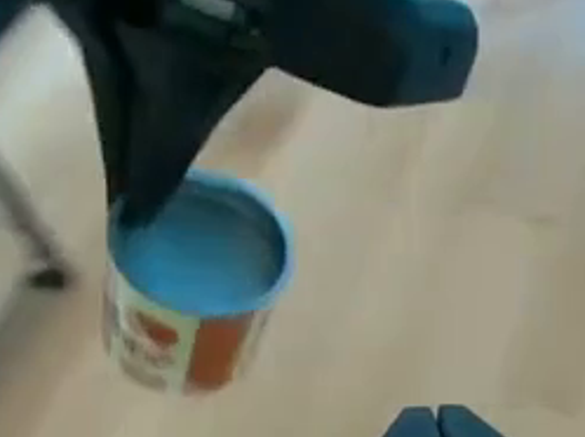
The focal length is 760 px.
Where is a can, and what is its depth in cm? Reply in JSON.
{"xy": [200, 264], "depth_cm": 27.5}
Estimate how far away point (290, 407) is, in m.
0.417
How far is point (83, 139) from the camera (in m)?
0.564
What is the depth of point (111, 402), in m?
0.431
